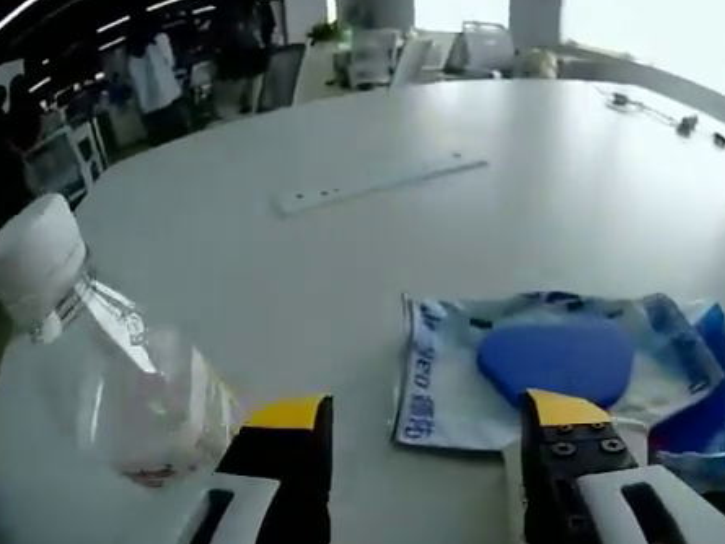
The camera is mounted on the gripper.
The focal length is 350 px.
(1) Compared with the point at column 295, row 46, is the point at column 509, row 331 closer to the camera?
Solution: yes
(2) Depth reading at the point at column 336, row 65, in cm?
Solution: Maybe 279.7cm.
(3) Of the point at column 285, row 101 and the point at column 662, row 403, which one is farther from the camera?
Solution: The point at column 285, row 101 is more distant.
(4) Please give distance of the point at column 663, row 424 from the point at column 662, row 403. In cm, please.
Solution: Straight line: 1.4cm.
